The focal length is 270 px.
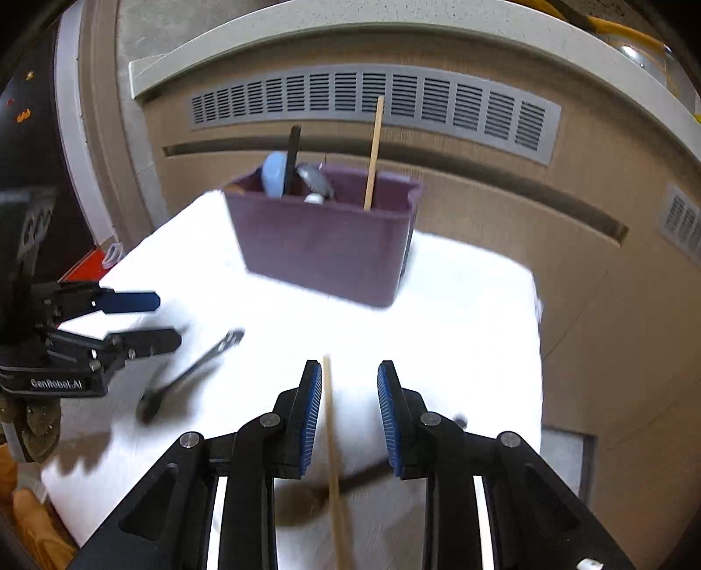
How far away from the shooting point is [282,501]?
0.461 ft

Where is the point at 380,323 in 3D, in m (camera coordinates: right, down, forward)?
(0.030, 0.025, 0.253)

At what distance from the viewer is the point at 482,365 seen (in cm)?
21.6

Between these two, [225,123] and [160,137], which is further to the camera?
[160,137]

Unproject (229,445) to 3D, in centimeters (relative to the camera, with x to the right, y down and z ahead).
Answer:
(-3.6, 4.4, 6.7)

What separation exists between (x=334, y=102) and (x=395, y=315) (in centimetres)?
28.0

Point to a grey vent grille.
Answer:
(372, 96)

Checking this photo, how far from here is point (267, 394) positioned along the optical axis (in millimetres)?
200

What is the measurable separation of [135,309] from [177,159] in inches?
18.84

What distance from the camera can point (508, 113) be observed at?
8.29 inches

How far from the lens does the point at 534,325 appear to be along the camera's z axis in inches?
9.74

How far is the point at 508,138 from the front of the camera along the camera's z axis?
229mm

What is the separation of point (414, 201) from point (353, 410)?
0.171 m

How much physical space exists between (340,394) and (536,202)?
1.055 feet

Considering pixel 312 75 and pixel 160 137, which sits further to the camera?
pixel 160 137

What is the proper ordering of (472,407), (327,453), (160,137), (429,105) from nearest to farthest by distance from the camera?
1. (327,453)
2. (472,407)
3. (429,105)
4. (160,137)

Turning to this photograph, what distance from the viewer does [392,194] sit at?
0.828 feet

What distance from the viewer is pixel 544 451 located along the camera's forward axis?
0.567 m
